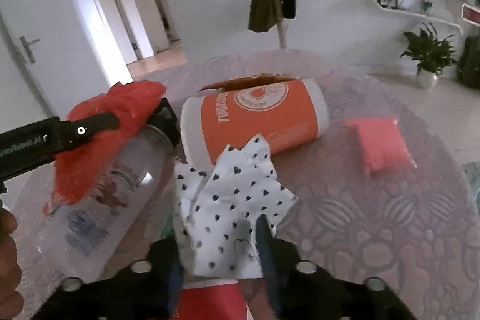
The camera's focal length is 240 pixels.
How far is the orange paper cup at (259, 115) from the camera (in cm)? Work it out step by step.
True size ~ 11.6 cm
Edges: (181, 138), (324, 98)
Size in the image = sqrt((324 - 181)**2 + (138 - 98)**2) = 148 px
Distance = focal length * true size / size in the image = 240 * 11.6 / 148 = 18.8 cm
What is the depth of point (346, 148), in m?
0.191
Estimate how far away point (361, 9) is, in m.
1.179
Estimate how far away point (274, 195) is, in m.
0.129
